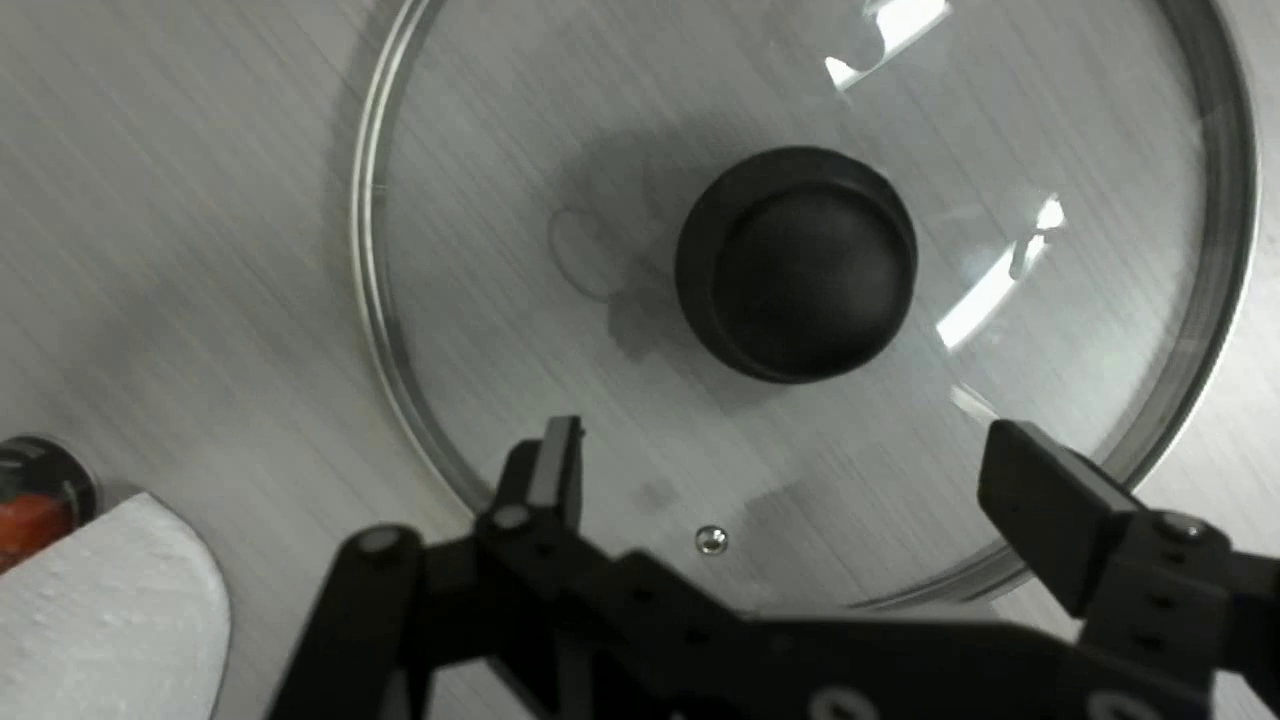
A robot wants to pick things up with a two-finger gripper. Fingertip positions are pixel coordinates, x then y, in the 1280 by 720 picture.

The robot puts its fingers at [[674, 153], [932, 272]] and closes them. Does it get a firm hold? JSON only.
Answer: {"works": true}

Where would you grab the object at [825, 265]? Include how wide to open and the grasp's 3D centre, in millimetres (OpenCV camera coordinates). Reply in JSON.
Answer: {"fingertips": [[679, 370], [895, 140]], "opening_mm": 83, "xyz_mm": [38, -28, 199]}

